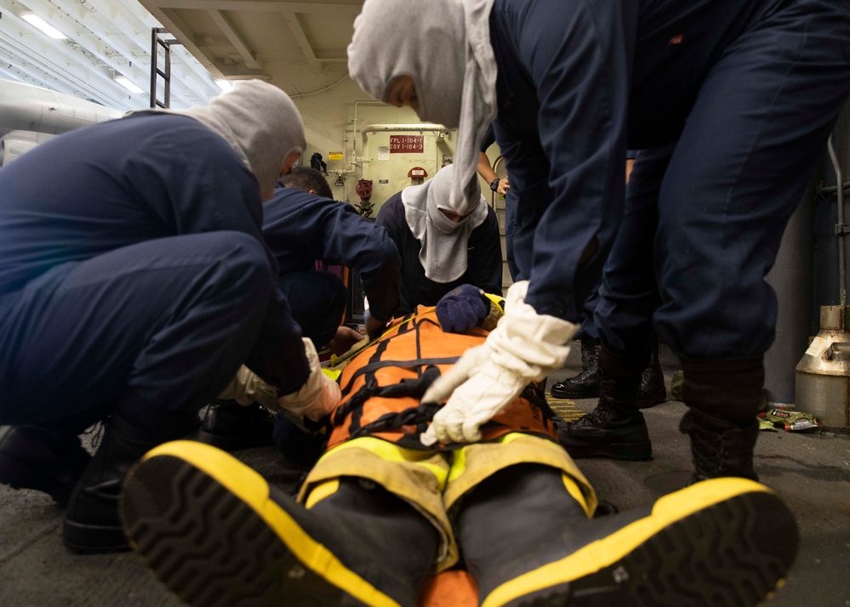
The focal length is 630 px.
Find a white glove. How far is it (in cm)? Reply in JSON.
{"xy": [497, 369], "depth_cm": 93.3}
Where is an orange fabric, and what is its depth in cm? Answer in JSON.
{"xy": [409, 366], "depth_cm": 119.5}
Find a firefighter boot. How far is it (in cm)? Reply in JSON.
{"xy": [623, 547], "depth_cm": 62.4}
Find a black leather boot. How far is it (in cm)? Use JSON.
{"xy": [106, 482], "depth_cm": 91.9}
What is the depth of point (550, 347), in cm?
90.1
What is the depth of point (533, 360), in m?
0.896
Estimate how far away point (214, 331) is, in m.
0.916
